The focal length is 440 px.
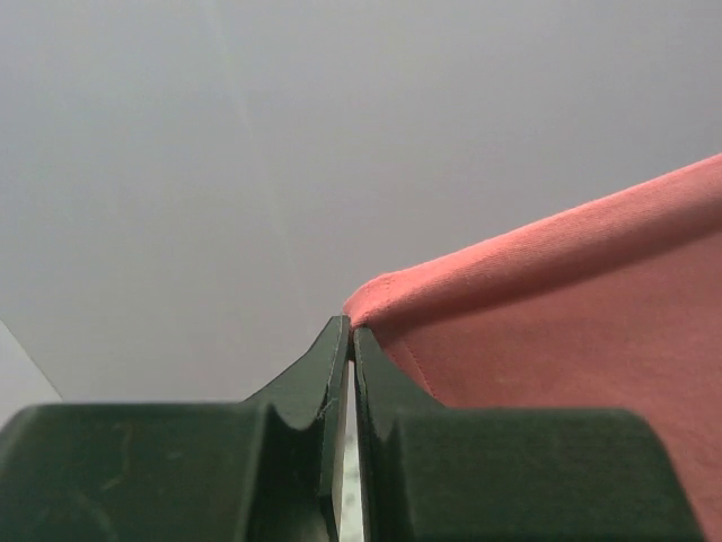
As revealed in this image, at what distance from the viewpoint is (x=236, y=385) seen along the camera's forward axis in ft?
2.391

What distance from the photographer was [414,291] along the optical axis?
0.148 metres

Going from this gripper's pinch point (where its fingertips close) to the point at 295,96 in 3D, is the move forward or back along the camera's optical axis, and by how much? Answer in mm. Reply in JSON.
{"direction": "forward", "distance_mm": 413}

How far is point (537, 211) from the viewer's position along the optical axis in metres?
0.748

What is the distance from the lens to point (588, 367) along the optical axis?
0.165 meters

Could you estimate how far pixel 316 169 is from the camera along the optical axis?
2.002 feet

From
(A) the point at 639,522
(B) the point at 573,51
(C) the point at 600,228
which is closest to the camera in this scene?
(A) the point at 639,522

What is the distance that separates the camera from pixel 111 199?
55.3cm

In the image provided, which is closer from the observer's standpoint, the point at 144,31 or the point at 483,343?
the point at 483,343

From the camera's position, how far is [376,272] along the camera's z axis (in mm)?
709

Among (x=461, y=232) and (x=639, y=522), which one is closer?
(x=639, y=522)

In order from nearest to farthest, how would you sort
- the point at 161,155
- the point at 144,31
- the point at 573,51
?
1. the point at 144,31
2. the point at 161,155
3. the point at 573,51

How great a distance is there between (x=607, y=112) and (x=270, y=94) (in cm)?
53.4

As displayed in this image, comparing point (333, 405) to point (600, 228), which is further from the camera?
point (600, 228)

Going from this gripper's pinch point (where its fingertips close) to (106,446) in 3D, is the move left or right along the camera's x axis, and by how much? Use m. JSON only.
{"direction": "left", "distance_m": 0.016}

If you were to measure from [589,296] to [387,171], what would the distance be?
50.5 centimetres

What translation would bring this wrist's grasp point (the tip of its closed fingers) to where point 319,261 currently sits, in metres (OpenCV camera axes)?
(-0.047, -0.039, 0.522)

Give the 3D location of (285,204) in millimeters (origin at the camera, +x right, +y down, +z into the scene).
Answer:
(-92, -98, 619)

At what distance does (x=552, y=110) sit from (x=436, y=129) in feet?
0.641

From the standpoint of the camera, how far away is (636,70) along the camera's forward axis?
0.683 metres

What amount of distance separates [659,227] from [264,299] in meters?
0.577

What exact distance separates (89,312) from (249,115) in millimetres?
346

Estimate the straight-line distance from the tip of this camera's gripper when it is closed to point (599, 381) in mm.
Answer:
98

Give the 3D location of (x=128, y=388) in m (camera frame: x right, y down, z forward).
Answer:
(-0.344, 0.174, 0.674)

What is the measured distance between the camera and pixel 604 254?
0.154 metres

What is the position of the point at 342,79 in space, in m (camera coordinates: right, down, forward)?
(-0.013, -0.252, 0.569)

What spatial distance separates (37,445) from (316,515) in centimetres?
4.3
